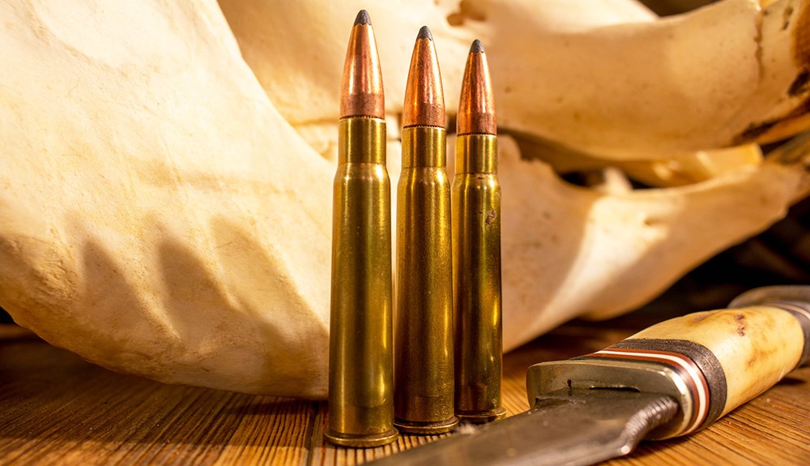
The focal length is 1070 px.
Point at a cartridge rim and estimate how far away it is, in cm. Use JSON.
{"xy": [361, 438], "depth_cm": 18.6}
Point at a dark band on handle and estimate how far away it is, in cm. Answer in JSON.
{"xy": [682, 361], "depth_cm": 19.1}
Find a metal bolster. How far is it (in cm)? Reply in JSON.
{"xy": [623, 381], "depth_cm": 19.0}
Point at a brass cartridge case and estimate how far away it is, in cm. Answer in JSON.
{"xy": [361, 290], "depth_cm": 18.7}
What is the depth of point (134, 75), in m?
0.20
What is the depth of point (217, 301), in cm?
20.4
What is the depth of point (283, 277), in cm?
20.9
